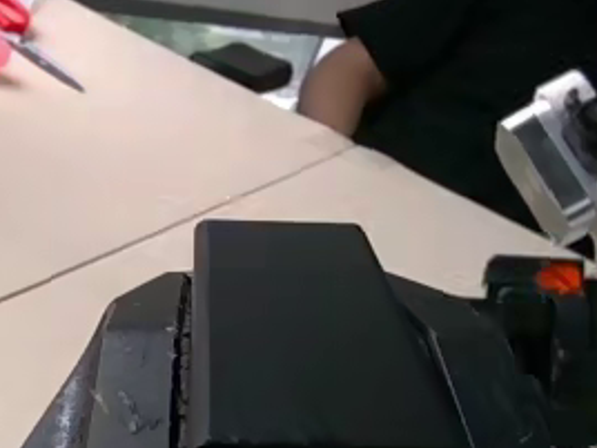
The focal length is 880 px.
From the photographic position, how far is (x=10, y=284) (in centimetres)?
30.4

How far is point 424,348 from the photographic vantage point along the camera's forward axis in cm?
7.4

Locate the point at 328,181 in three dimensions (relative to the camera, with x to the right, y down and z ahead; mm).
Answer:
(18, -27, 578)

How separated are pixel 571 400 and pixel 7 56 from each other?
1.233 ft

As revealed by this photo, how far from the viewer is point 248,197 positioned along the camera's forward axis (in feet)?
1.607

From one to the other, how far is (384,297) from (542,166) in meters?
0.205

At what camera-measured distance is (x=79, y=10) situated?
703 mm

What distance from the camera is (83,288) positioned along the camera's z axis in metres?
0.322

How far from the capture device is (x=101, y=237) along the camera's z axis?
0.368 m

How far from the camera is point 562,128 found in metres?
0.266

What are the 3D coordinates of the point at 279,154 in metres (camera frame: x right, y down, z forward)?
(-0.014, -0.045, 0.583)

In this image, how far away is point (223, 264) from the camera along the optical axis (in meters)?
0.077

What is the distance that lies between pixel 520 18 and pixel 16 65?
69.1 cm

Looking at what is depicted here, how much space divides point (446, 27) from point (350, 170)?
50.7 cm

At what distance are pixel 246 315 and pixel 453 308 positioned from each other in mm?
21

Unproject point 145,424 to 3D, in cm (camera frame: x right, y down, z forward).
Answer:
(-1.1, 1.5, 6.5)

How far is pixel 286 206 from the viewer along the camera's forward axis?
50.4cm
